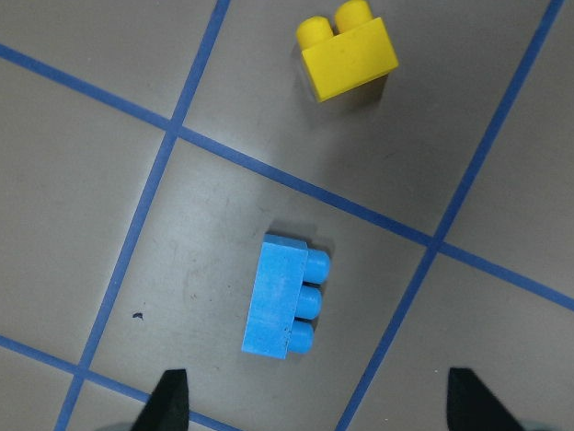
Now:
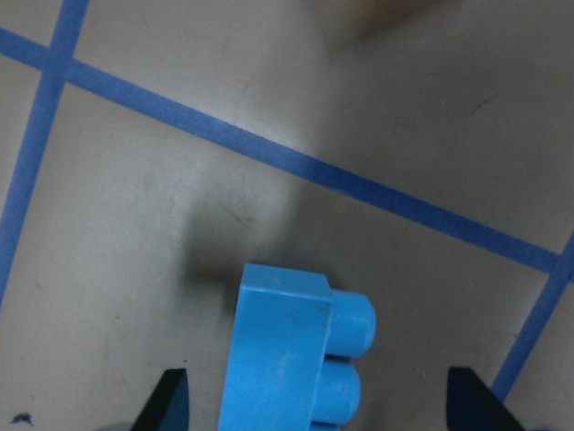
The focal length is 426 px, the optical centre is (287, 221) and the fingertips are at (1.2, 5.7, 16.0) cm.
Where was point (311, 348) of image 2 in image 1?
[296, 275]
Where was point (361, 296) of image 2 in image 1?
[323, 251]
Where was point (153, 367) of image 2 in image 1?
[211, 289]
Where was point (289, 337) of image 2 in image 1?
[285, 269]
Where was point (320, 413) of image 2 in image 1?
[300, 312]
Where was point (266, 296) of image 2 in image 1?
[274, 247]
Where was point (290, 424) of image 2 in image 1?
[284, 314]
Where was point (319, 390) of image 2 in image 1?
[299, 299]
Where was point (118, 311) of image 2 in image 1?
[195, 257]
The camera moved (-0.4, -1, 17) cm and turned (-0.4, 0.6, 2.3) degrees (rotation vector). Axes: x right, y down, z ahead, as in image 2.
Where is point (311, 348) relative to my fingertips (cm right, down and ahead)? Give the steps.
In image 1: (296, 275)
Lens distortion: small
Corrected for the turn = (296, 275) rotated by (0.4, -0.6, -2.3) degrees = (294, 272)
Shift in y = 272 - 348 = -76 px
Pixels from centre = 272 - 221 = 51 px
Depth = (focal length × move down - pixels from centre × move ahead) / shift = (426 × (-1) - 51 × 17) / (-76) = (-426 - 867) / (-76) = -1293 / (-76) = 17.0 cm
Right of the camera = (x - centre x) × depth / focal length = (311 - 287) × 17.0 / 426 = 1.0 cm
Down from the camera = (y - centre y) × depth / focal length = (348 - 221) × 17.0 / 426 = 5.1 cm
Offset = (right, down, depth) - fingertips = (1.0, 5.1, 17.0) - (1.2, 5.7, 16.0) = (-0.2, -0.6, 1.0) cm
If I closed now, would that point be between the fingertips? maybe
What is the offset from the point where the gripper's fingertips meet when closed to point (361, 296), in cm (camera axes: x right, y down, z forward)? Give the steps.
In image 1: (323, 251)
Lens distortion: small
Corrected for the turn = (323, 251) rotated by (0.4, -0.6, -2.3) degrees = (320, 247)
Shift in y = 247 - 296 = -49 px
Pixels from centre = 247 - 221 = 26 px
Depth = (focal length × move down - pixels from centre × move ahead) / shift = (426 × (-1) - 26 × 17) / (-49) = (-426 - 442) / (-49) = -868 / (-49) = 17.7 cm
Right of the camera = (x - centre x) × depth / focal length = (361 - 287) × 17.7 / 426 = 3.1 cm
Down from the camera = (y - centre y) × depth / focal length = (296 - 221) × 17.7 / 426 = 3.1 cm
Offset = (right, down, depth) - fingertips = (3.1, 3.1, 17.7) - (1.2, 5.7, 16.0) = (1.9, -2.6, 1.7) cm
If I closed now, would that point be between the fingertips? no
